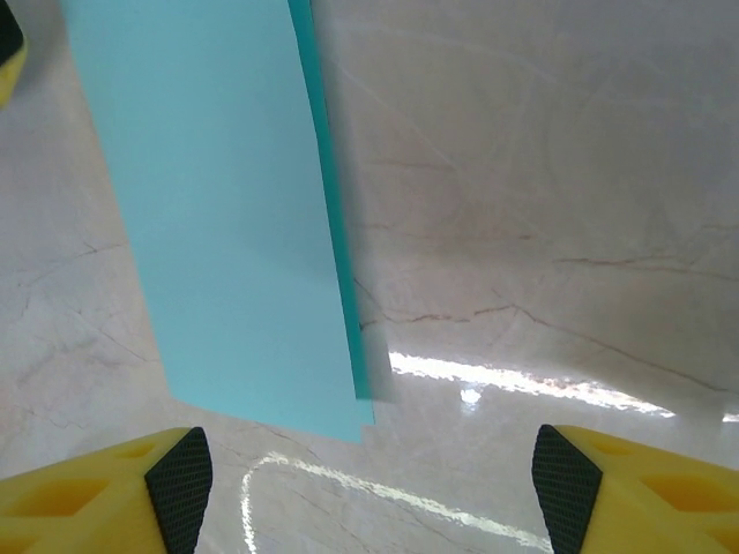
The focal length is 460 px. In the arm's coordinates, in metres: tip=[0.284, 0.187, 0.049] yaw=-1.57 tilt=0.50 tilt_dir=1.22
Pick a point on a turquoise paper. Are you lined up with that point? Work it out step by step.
Turquoise paper: pixel (193, 85)
Spot straight below the gripper: (436, 366)
Gap right in the picture: about -0.079 m
Gap up in the picture: about 0.078 m
Picture right, in the arm's axes = (cos(yaw), sin(yaw)) = (cos(-1.57), sin(-1.57)) = (0.001, -1.000)
Picture up, in the arm's axes = (-sin(yaw), cos(yaw)) = (1.000, 0.001)
Move = gap right * picture right + gap up * picture up = -0.079 * (0.001, -1.000) + 0.078 * (1.000, 0.001) = (0.078, 0.079) m
Goal = tip + move = (0.284, 0.187) + (0.078, 0.079) = (0.362, 0.266) m
Distance to move = sqrt(0.078^2 + 0.079^2) = 0.111 m
Lined up (within 0.02 m)? 0.111 >= 0.02, so no
